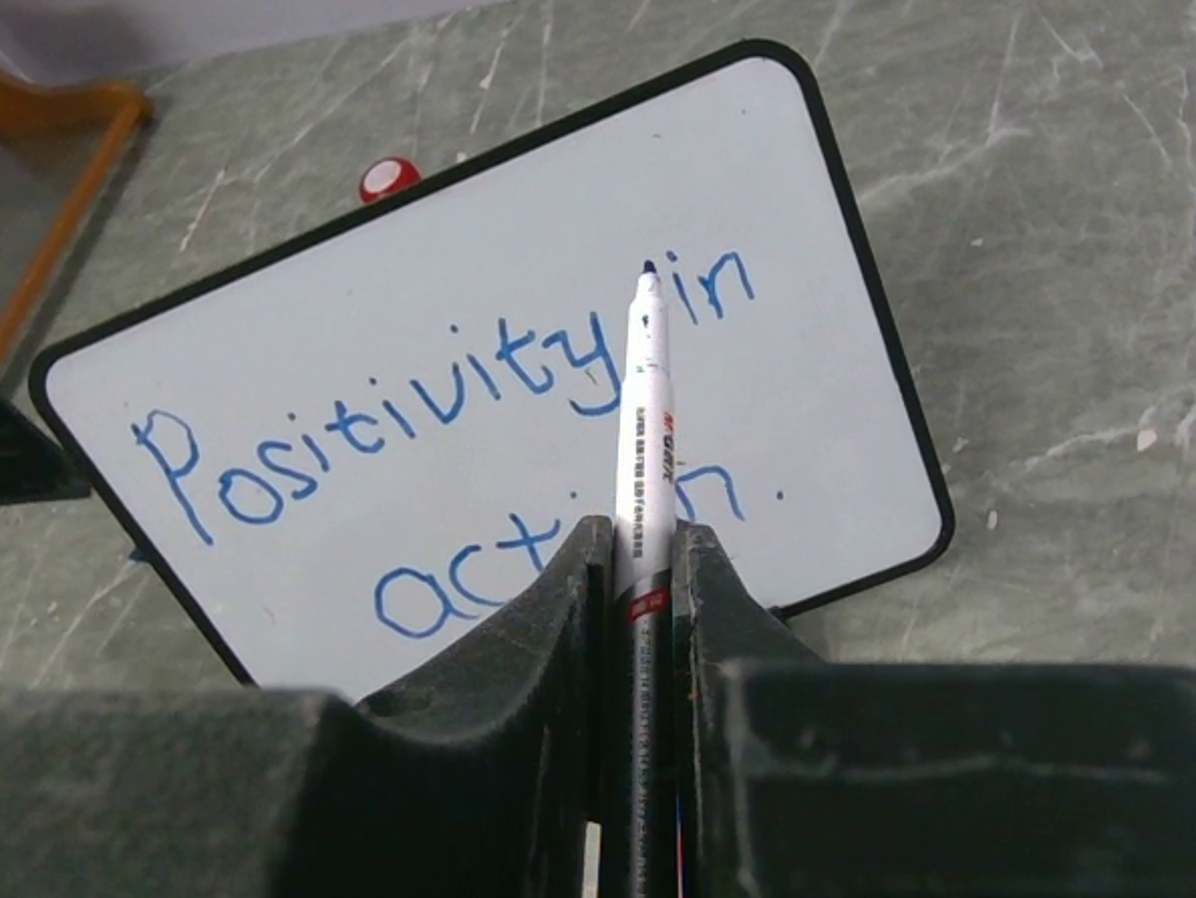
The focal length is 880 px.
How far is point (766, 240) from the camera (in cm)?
30.0
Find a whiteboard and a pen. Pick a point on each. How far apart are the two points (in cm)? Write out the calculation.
Whiteboard: at (335, 421), depth ≈ 32.0 cm
Pen: at (637, 830), depth ≈ 10.5 cm
Difference across the image ≈ 13.3 cm
Depth difference = 32.0 - 10.5 = 21.5 cm
Straight-line distance = sqrt(difference across the image^2 + depth difference^2) = sqrt(13.3^2 + 21.5^2) = 25.3 cm
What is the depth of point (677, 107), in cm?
28.3
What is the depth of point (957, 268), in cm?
44.6
